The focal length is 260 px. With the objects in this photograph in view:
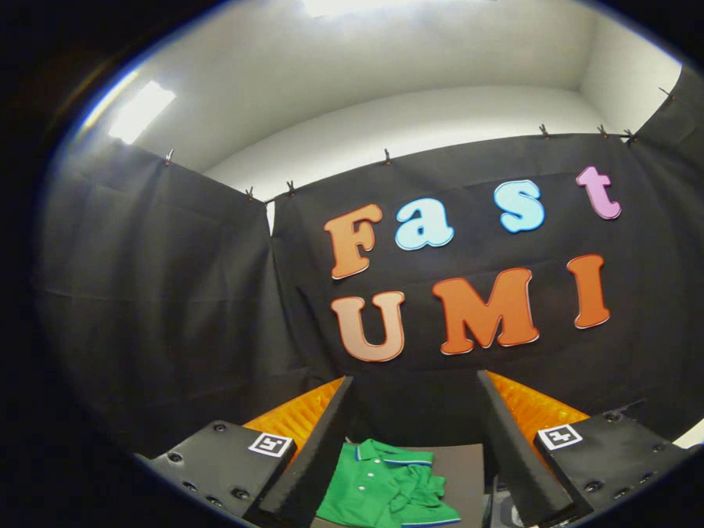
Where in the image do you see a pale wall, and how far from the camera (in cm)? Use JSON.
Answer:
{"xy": [414, 116], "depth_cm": 206.0}

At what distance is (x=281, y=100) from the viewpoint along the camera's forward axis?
2224 mm

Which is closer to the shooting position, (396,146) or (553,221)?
(553,221)

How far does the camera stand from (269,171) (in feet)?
8.546

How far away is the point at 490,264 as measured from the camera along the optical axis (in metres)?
0.900

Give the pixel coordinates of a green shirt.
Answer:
(383, 487)

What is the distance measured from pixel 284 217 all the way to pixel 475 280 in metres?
1.103

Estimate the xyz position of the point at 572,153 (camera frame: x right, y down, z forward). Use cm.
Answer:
(102.9, -67.1, 80.0)

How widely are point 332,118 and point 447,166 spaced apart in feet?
6.611

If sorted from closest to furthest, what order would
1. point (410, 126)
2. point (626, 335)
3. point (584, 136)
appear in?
point (626, 335) < point (584, 136) < point (410, 126)

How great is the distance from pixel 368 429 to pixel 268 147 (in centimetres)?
329.4

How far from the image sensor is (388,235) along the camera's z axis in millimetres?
1141

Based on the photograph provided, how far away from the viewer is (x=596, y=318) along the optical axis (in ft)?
2.087

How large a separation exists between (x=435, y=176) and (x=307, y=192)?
731mm

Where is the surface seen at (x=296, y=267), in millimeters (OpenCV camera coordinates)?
(-296, 21, 1347)

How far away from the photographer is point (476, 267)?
0.925 m

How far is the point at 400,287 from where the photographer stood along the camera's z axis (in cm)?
105.9

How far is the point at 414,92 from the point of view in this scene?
215.0cm

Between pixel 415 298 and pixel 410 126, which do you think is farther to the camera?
pixel 410 126
